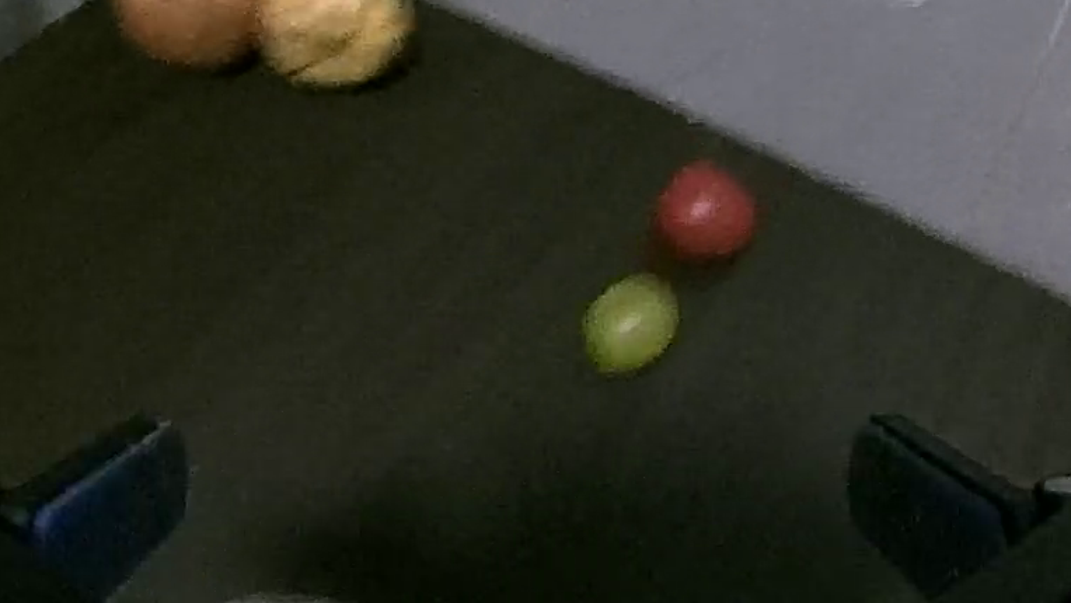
Input: Verify: width of the red fruit at x=705, y=216 > 0.02 m? True or false?
Output: true
Input: At what distance from the camera does the red fruit at x=705, y=216 appear? (in m)
Output: 0.325
